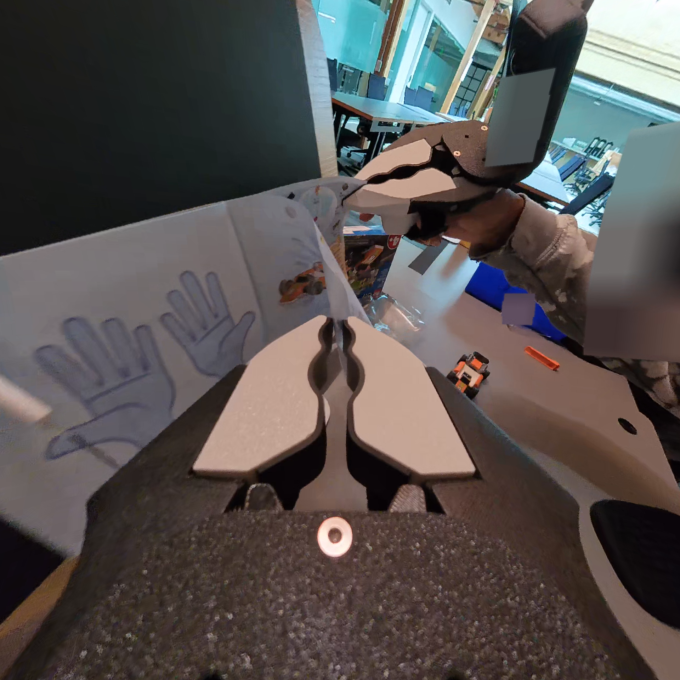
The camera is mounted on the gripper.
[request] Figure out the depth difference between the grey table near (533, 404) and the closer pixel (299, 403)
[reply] 44.1 cm.
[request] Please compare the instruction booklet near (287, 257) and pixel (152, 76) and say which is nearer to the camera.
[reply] Pixel (152, 76).
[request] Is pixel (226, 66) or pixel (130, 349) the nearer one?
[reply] Pixel (130, 349).
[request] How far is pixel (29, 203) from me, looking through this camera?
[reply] 8.9 cm.
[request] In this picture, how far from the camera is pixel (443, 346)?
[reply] 57.1 cm.
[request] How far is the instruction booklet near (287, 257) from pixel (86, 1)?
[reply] 12.8 cm.
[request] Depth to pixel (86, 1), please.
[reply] 9.4 cm.
